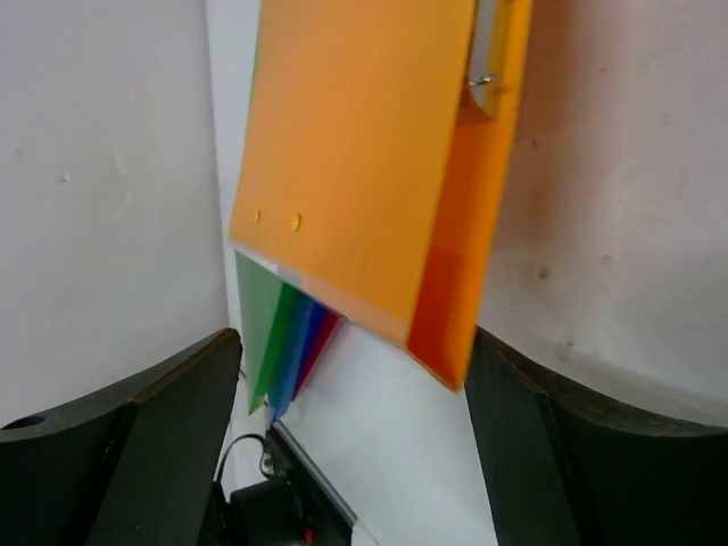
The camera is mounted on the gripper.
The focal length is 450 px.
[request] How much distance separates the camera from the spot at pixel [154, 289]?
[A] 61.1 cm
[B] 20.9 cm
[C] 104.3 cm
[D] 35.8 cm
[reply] [A] 61.1 cm
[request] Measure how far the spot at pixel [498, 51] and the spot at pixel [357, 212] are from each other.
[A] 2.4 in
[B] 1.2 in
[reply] [A] 2.4 in
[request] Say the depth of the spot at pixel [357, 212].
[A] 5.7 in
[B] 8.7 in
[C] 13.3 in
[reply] [A] 5.7 in
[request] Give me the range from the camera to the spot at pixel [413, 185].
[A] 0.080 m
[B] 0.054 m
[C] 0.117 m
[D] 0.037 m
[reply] [C] 0.117 m
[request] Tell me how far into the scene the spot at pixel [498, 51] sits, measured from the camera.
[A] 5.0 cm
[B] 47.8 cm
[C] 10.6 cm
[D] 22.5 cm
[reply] [C] 10.6 cm
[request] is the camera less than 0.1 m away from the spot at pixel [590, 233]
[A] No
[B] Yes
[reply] [A] No
